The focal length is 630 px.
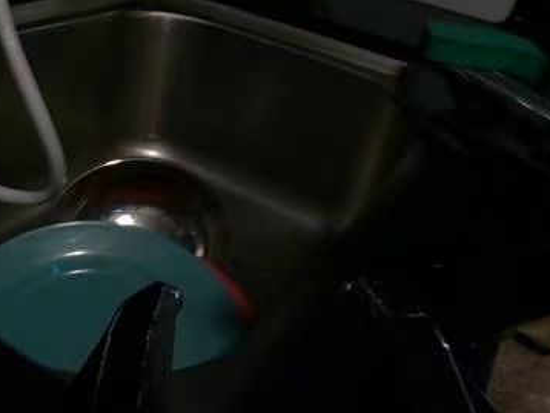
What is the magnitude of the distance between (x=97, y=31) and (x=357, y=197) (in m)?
0.32

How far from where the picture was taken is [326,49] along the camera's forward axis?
2.199 feet

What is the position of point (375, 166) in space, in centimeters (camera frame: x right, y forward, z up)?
(10.2, 65.9, 4.1)

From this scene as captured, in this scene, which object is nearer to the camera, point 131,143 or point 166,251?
point 166,251

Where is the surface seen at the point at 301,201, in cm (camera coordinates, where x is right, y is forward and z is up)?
(2.9, 71.4, 0.5)

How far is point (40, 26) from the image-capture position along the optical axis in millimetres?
563

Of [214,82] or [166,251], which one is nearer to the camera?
[166,251]

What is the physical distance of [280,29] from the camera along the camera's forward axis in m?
0.67

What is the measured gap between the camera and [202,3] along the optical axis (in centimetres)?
68.2

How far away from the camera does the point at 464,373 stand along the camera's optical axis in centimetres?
8.2

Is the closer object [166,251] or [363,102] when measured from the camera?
[166,251]

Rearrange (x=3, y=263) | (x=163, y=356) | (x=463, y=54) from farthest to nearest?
(x=463, y=54) → (x=3, y=263) → (x=163, y=356)

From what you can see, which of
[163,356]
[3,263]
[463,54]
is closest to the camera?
[163,356]

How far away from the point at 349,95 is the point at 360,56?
0.04m

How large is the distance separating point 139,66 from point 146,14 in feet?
0.18

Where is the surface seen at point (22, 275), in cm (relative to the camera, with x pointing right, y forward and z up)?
(-18.8, 45.1, -5.1)

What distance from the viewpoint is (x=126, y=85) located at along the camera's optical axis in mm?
686

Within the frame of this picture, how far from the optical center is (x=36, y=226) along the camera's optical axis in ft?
1.95

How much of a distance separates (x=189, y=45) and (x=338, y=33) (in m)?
0.16

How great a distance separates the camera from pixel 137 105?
27.79 inches

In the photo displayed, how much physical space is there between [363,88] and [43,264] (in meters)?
0.37

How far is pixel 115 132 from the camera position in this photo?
70.2 cm

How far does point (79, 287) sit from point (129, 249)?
0.05m
